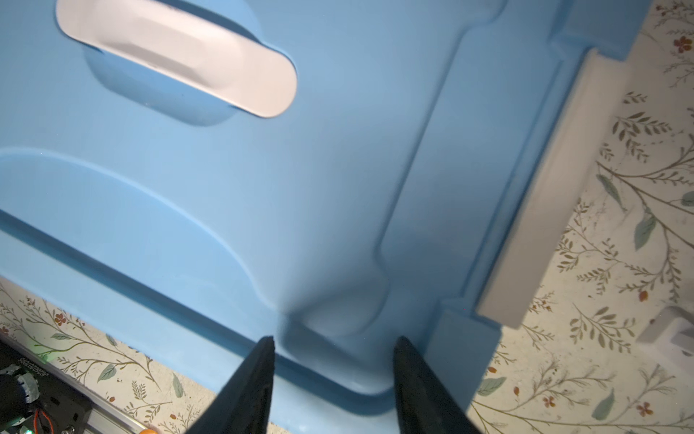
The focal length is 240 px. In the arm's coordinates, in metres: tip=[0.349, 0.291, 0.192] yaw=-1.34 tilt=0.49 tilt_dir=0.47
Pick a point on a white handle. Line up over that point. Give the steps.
White handle: pixel (160, 37)
Spot straight below the gripper: (332, 348)
Offset right in the picture ≈ -0.071 m
Offset up in the picture ≈ 0.118 m
Picture right, in the arm's axes = (cos(yaw), sin(yaw)) = (cos(-1.34), sin(-1.34)) = (0.229, -0.973)
Picture up, in the arm's axes = (-sin(yaw), cos(yaw)) = (0.973, 0.229)
Move = offset right · picture right + offset up · picture up = -0.071 · (0.229, -0.973) + 0.118 · (0.973, 0.229) = (0.099, 0.096) m
New position = tip + move = (0.349, 0.291) + (0.099, 0.096) = (0.448, 0.387) m
Length of the move = √(0.099² + 0.096²) = 0.138 m
Lined up before moving (within 0.02 m)? 0.138 ≥ 0.02, so no
